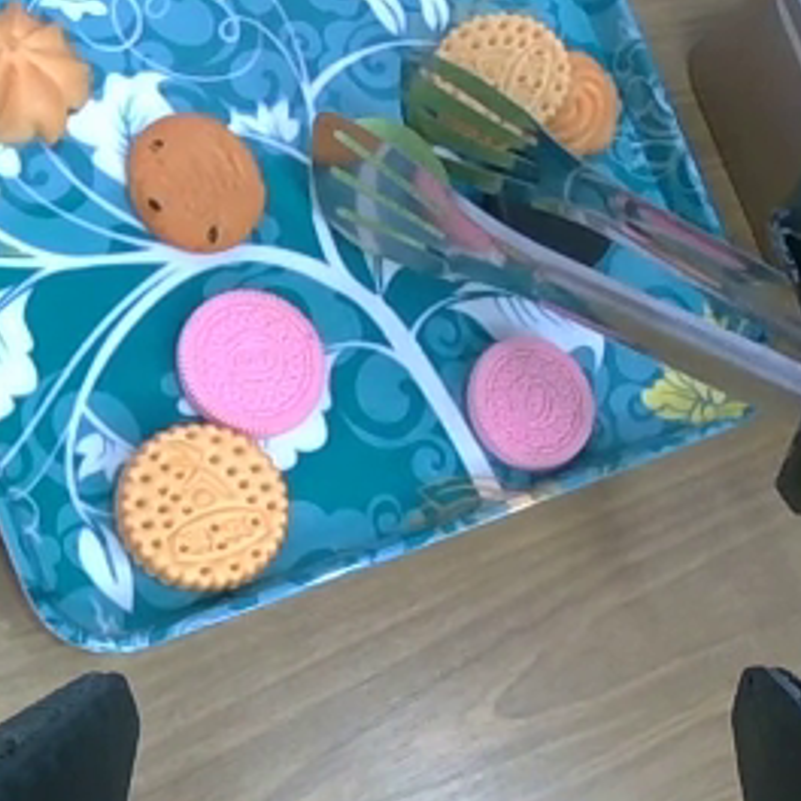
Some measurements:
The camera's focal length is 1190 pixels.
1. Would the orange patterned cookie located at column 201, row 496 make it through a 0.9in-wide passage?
no
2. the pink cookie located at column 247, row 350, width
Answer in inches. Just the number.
1.7
